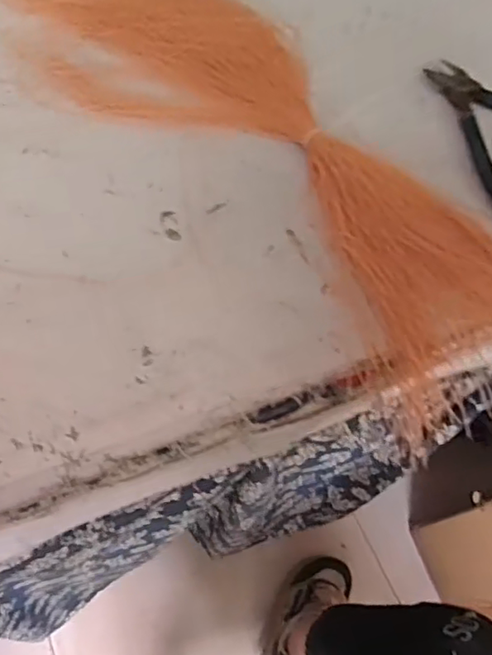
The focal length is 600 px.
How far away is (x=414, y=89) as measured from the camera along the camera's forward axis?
0.505 meters

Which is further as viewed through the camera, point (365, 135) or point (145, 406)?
point (365, 135)

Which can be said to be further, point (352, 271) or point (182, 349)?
point (352, 271)

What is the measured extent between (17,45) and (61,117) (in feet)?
0.269

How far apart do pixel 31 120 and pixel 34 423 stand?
23.9cm

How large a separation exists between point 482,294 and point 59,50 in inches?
14.01

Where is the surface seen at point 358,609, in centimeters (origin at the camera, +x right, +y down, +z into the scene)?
(13.3, 34.5, 72.4)

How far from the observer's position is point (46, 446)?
1.062 feet

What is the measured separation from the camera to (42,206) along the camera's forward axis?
1.336 ft

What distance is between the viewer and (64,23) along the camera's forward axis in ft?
1.590

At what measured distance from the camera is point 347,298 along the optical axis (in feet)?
1.321

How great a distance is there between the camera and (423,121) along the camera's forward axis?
0.489 meters

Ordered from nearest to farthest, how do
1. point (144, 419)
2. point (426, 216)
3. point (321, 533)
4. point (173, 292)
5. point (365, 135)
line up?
1. point (144, 419)
2. point (173, 292)
3. point (426, 216)
4. point (365, 135)
5. point (321, 533)

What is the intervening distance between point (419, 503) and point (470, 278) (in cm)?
85.2

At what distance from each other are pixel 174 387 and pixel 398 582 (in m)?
0.938

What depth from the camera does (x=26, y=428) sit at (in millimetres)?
326

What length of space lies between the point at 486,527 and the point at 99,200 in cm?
80.2

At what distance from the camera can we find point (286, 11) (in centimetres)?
52.7

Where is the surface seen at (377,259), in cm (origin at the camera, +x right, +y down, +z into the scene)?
(8.1, -4.1, 41.4)

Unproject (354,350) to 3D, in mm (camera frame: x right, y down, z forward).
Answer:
(64, 17, 388)

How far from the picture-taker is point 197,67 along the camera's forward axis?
47.2 cm

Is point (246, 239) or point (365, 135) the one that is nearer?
point (246, 239)

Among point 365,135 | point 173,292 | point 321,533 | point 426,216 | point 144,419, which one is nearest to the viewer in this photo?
point 144,419
